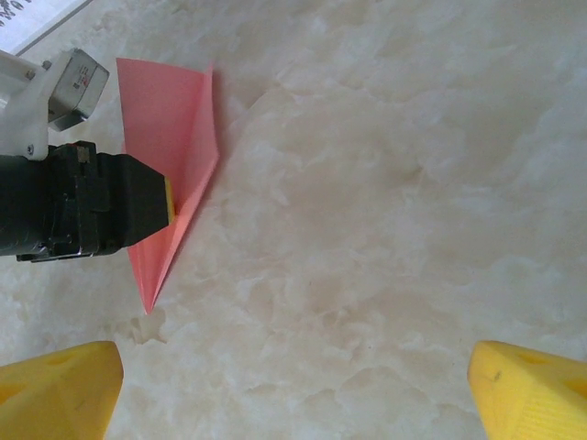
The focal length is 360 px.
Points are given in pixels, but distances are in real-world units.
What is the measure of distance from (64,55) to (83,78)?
1.6 centimetres

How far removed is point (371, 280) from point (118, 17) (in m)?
0.45

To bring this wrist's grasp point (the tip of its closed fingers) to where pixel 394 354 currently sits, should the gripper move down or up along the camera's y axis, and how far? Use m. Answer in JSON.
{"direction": "down", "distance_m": 0.030}

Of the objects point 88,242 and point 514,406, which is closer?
point 514,406

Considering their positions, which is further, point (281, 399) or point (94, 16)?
point (94, 16)

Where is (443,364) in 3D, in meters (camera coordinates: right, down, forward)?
(0.070, 0.066, 0.167)

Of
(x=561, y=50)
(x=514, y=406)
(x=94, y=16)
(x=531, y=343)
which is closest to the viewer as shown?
(x=514, y=406)

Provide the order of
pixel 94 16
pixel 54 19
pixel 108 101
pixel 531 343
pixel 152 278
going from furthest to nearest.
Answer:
pixel 54 19 > pixel 94 16 > pixel 108 101 > pixel 152 278 > pixel 531 343

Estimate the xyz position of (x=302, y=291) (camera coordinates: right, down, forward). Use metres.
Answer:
(0.005, 0.040, 0.215)

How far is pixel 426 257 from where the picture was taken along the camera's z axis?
0.600ft

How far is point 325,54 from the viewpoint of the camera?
0.25 metres

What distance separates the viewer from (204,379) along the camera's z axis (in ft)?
0.78

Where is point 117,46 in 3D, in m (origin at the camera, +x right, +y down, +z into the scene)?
(-0.206, -0.208, 0.418)

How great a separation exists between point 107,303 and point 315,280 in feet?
0.66

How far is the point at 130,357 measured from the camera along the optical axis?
278mm

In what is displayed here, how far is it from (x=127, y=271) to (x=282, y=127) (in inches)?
7.09

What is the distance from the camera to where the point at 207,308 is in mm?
250

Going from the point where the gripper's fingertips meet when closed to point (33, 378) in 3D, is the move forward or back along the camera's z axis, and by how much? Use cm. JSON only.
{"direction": "back", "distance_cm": 2.3}

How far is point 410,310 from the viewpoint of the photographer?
7.12 inches

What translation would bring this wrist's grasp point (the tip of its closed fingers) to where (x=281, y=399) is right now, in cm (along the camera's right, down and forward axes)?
(-0.8, 6.5, 11.2)

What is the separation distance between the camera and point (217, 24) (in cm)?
32.6

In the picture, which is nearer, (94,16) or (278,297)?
(278,297)

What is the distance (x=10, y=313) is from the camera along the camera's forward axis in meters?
0.40

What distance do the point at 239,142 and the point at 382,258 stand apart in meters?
0.14

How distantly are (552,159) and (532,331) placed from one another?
0.08 meters

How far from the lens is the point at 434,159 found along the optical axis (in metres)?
0.19

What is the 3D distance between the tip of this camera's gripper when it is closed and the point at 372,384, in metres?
0.11
